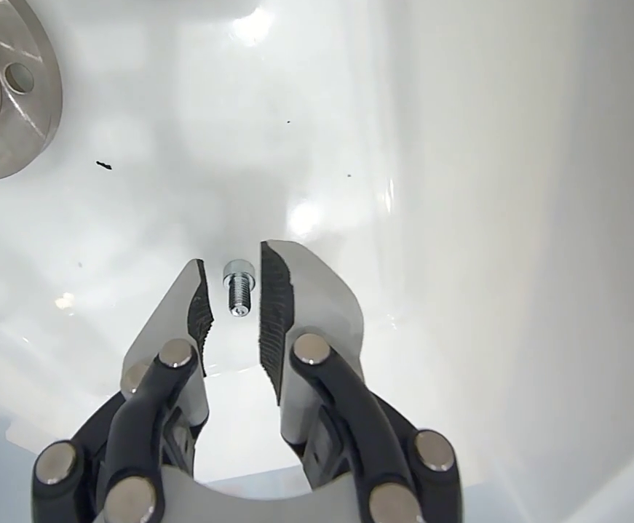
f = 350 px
Q1. How far does the camera sit from the surface at (631, 223), in cm? Digits only.
A1. 11.4

Q2. What's the depth of the surface at (453, 9) in this frame, in cm? Digits only.
A2. 9.5

Q3. distance from camera to the surface at (329, 97), in cm? Digits only.
A3. 10.2

Q4. I'd like to know which is nearer the camera: the surface at (63, 150) or the surface at (360, 460).
A4. surface at (360, 460)

Q5. Estimate the camera's range to the surface at (303, 355). Use cm. Digits only.
A5. 8.4

Q6. Depth reading at the surface at (483, 44), in cm? Digits only.
A6. 10.2

Q7. In three-dimensional space, how far apart are the surface at (483, 44) and the surface at (631, 223), in cm? Digits only.
A7. 7.1

